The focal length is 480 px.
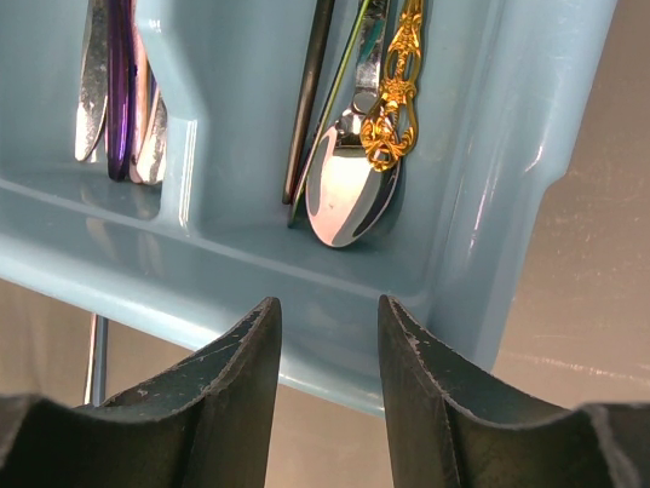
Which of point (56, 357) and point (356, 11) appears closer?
point (356, 11)

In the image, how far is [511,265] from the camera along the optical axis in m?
0.14

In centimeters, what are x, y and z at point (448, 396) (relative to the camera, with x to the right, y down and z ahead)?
(2.0, 2.4, 7.5)

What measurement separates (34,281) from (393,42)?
0.572ft

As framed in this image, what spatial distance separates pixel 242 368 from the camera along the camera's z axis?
0.294 ft

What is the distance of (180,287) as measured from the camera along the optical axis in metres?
0.18

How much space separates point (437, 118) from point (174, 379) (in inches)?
6.32

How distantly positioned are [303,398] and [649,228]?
190 mm

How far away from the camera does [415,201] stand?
0.699 feet

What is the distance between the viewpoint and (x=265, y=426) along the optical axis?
0.11 m

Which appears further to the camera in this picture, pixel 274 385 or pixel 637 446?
pixel 274 385

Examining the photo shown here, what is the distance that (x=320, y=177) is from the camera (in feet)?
0.70

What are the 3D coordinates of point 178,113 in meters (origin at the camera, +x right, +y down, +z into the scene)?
(-0.059, -0.052, 0.192)

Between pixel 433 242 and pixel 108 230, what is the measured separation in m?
0.14

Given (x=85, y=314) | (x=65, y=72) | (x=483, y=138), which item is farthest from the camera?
(x=85, y=314)

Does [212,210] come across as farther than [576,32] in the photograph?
Yes

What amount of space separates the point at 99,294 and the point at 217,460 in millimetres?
131

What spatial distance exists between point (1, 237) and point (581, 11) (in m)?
0.22

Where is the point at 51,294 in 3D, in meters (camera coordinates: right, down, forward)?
(-0.108, 0.020, 0.189)

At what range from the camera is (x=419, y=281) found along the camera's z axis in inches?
8.02

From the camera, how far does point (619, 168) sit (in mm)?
187

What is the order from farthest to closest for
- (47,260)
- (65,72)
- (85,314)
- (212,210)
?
(85,314) → (65,72) → (212,210) → (47,260)

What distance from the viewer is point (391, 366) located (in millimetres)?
110
